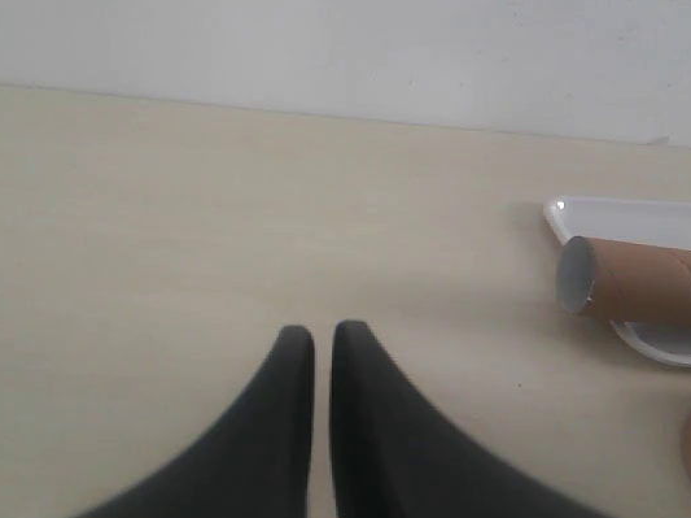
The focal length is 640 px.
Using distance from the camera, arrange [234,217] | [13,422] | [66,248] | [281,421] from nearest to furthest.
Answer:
[281,421] → [13,422] → [66,248] → [234,217]

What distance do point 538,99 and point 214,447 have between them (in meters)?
0.662

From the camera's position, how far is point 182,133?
24.24 inches

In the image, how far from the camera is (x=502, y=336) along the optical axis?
1.345ft

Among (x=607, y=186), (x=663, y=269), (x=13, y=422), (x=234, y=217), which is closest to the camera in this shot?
(x=13, y=422)

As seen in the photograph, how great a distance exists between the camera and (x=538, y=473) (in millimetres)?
328

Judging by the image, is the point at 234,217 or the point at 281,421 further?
the point at 234,217

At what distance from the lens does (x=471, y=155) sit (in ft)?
2.081

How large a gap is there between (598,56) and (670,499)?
46.1cm

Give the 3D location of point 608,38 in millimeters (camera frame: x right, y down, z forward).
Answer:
(258, -217, 632)

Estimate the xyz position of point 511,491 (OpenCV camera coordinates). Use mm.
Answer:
(16, 23, 65)

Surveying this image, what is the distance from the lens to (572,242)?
0.428m

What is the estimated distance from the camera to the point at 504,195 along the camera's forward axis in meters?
0.570

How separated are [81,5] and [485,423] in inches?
21.67

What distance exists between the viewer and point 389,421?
8.2 centimetres

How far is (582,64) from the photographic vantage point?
64.8 cm

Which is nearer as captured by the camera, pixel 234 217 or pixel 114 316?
pixel 114 316

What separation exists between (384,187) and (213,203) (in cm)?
15.1

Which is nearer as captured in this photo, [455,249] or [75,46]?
[455,249]

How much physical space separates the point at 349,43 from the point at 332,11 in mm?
36

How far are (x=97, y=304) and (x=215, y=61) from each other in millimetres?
346

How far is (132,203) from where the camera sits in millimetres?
499

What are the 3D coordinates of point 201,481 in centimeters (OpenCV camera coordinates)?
(-1.5, 2.3, 6.6)
